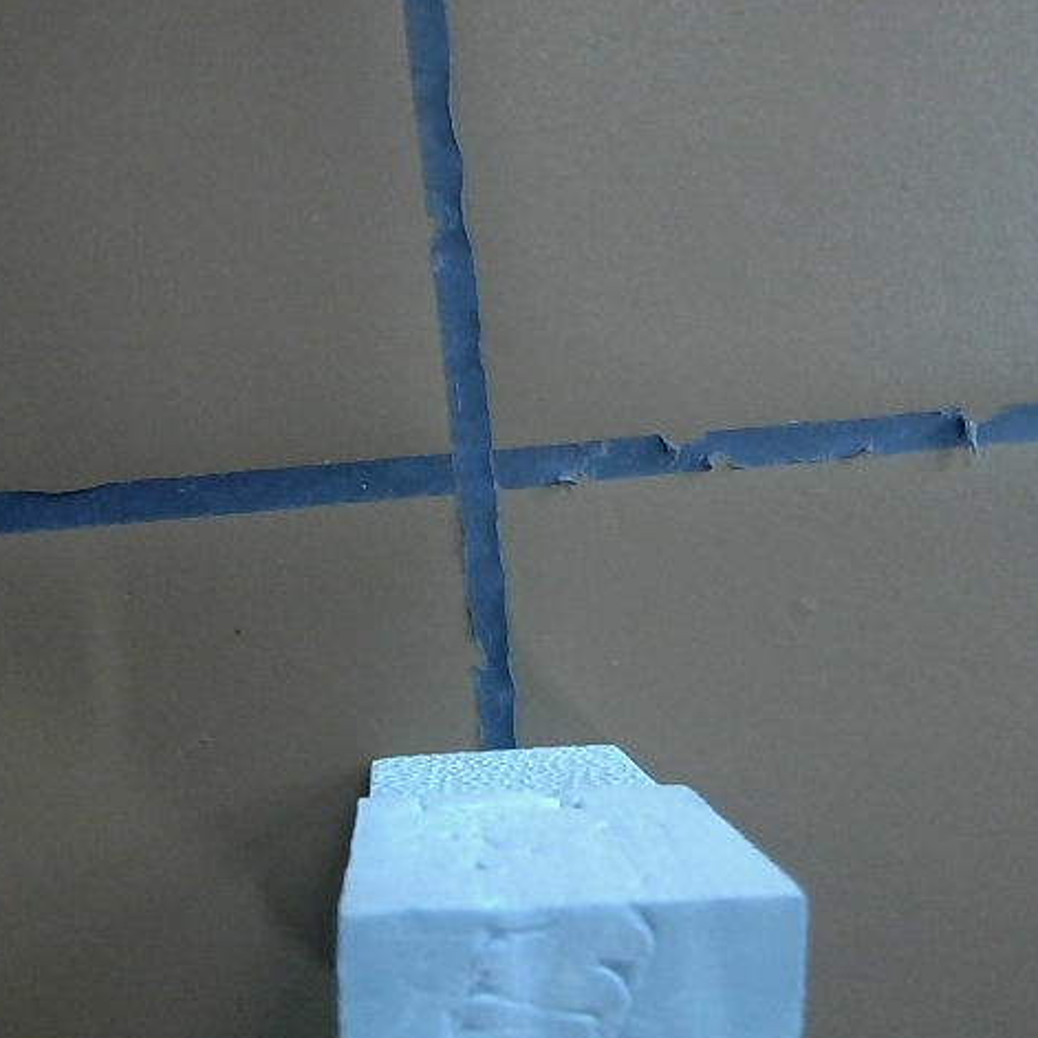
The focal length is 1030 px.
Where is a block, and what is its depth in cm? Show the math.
Pixel: (554, 915)
Opposite edges: (342, 901), (803, 901)
Span in the image = 803 - 342 = 461 px
Actual span ≈ 6.1 cm
Depth = focal length × actual span / span in the image = 1030 × 6.1 / 461 = 13.6 cm
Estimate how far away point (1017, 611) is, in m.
0.264
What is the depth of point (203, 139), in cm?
24.1
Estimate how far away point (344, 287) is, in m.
0.245
